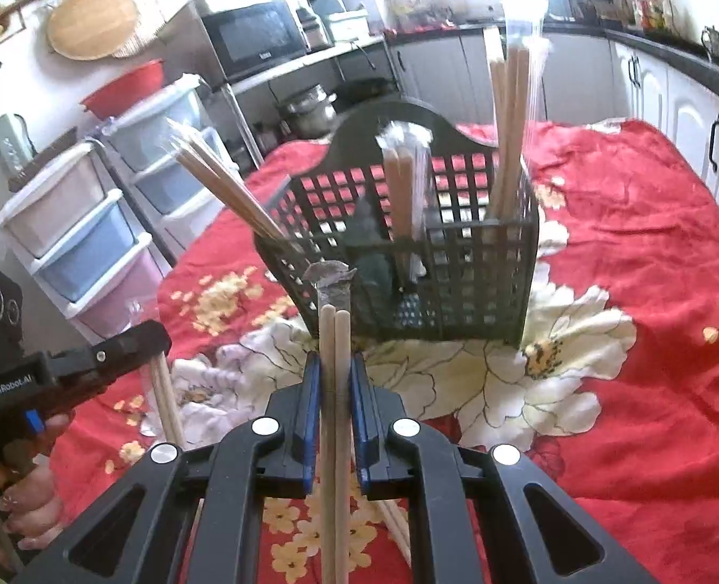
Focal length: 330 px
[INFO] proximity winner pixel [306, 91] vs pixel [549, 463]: pixel [549, 463]
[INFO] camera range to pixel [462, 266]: 181 millimetres
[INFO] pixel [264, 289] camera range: 343 millimetres
